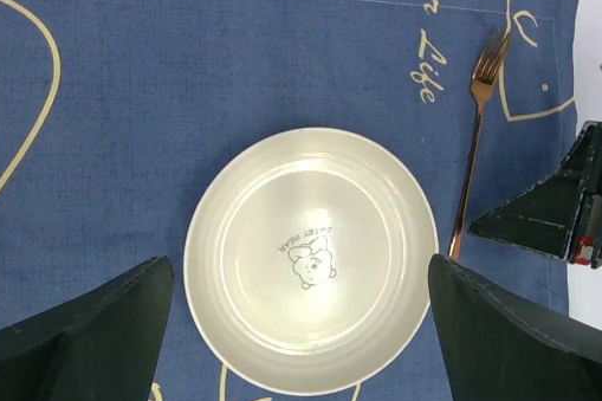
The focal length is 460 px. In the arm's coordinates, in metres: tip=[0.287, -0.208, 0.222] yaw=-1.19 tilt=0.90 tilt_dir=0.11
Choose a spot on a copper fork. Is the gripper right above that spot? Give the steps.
Copper fork: pixel (491, 60)
Going straight down, the gripper lands at: (217, 232)
Offset right in the image: about 0.237 m
Offset up in the image: about 0.144 m
Image right, in the arm's axes = (cos(yaw), sin(yaw)) = (cos(-1.19), sin(-1.19)) = (0.372, -0.928)
Image up, in the arm's axes = (-sin(yaw), cos(yaw)) = (0.928, 0.372)
Move = offset right * image right + offset up * image up = 0.237 * (0.372, -0.928) + 0.144 * (0.928, 0.372) = (0.222, -0.166) m
New position = tip + move = (0.287, -0.208) + (0.222, -0.166) = (0.509, -0.374) m
Distance to move = sqrt(0.222^2 + (-0.166)^2) = 0.277 m
Lined up (within 0.02 m)? 0.277 >= 0.02, so no
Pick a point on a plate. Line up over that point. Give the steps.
Plate: pixel (311, 243)
Going straight down, the gripper lands at: (217, 232)
Offset right in the image: about 0.076 m
Offset up in the image: about -0.010 m
Image right, in the arm's axes = (cos(yaw), sin(yaw)) = (cos(-1.19), sin(-1.19)) = (0.372, -0.928)
Image up, in the arm's axes = (-sin(yaw), cos(yaw)) = (0.928, 0.372)
Move = offset right * image right + offset up * image up = 0.076 * (0.372, -0.928) + (-0.010) * (0.928, 0.372) = (0.019, -0.074) m
New position = tip + move = (0.287, -0.208) + (0.019, -0.074) = (0.306, -0.282) m
Distance to move = sqrt(0.019^2 + (-0.074)^2) = 0.076 m
Lined up already (within 0.02 m)? 0.076 >= 0.02, so no
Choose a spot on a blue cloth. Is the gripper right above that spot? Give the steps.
Blue cloth: pixel (62, 173)
Going straight down, the gripper lands at: (217, 232)
Offset right in the image: about -0.102 m
Offset up in the image: about 0.042 m
Image right, in the arm's axes = (cos(yaw), sin(yaw)) = (cos(-1.19), sin(-1.19)) = (0.372, -0.928)
Image up, in the arm's axes = (-sin(yaw), cos(yaw)) = (0.928, 0.372)
Move = offset right * image right + offset up * image up = -0.102 * (0.372, -0.928) + 0.042 * (0.928, 0.372) = (0.001, 0.110) m
New position = tip + move = (0.287, -0.208) + (0.001, 0.110) = (0.288, -0.098) m
Distance to move = sqrt(0.001^2 + 0.110^2) = 0.110 m
Lined up (within 0.02 m)? 0.110 >= 0.02, so no
